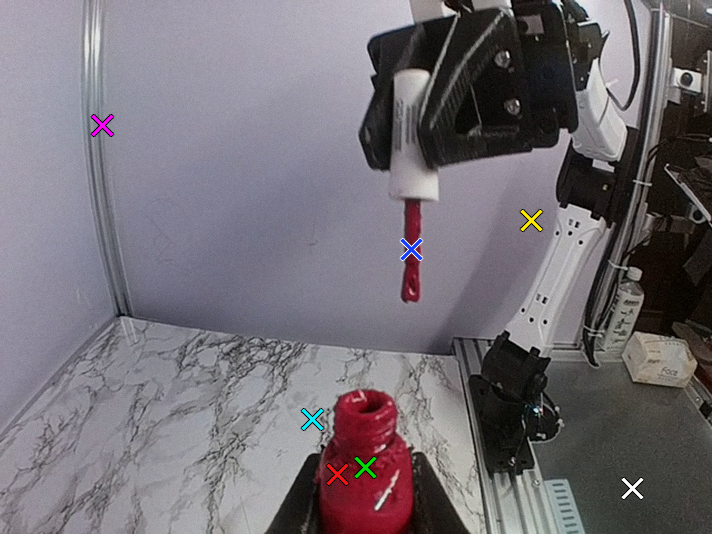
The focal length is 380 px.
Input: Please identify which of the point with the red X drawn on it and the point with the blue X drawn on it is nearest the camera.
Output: point with the red X drawn on it
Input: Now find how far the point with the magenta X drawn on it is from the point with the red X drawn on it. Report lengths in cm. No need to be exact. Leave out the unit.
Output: 79
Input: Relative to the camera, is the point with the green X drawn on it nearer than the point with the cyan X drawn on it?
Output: yep
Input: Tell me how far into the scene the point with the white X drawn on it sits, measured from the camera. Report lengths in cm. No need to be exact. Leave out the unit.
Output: 38
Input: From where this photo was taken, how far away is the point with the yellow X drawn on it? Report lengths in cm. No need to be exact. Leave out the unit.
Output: 61
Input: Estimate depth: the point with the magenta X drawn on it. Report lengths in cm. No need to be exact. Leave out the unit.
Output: 57
